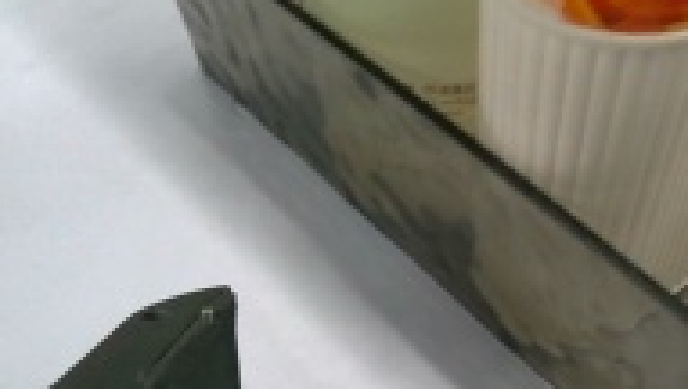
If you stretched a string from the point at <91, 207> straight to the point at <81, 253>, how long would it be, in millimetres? 19
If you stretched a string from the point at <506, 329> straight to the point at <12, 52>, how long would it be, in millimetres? 231
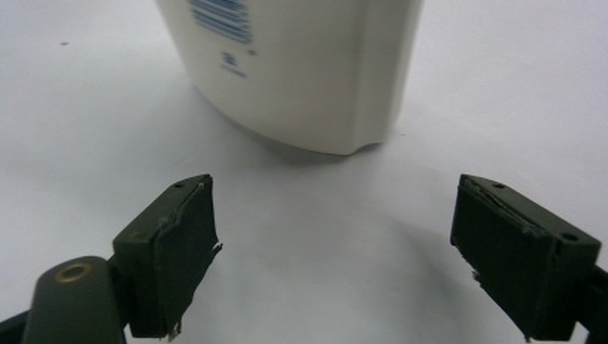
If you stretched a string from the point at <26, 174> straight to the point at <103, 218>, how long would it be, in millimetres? 44
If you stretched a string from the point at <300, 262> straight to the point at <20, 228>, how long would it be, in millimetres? 110
